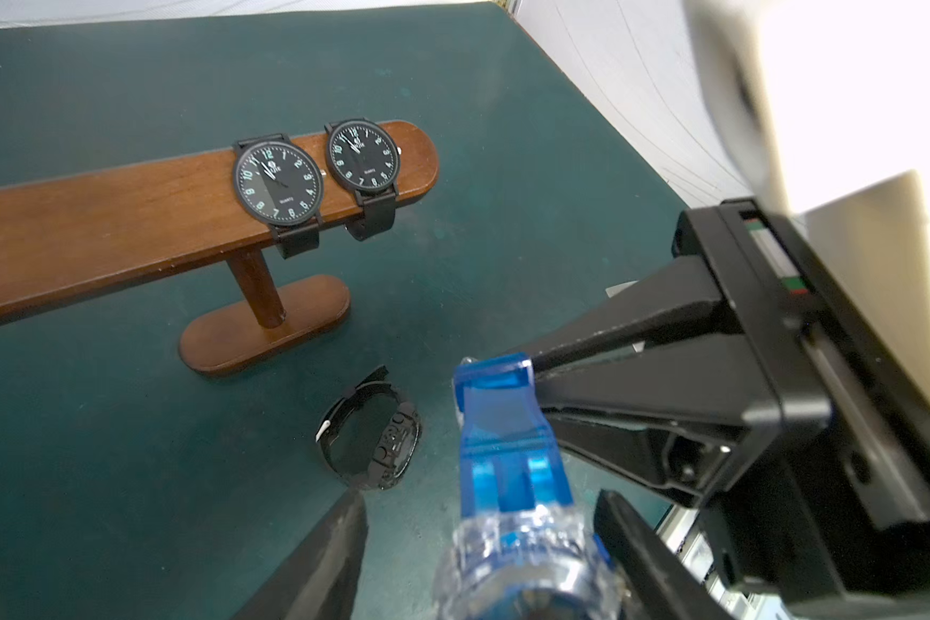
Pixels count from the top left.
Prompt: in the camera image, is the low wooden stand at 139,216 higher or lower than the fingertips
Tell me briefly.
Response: The low wooden stand at 139,216 is higher in the camera image.

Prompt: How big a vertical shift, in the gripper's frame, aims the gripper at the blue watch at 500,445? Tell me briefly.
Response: About 1 inch up.

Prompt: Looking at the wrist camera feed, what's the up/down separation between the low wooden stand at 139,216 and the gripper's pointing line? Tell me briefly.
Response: Should be 2 inches up.

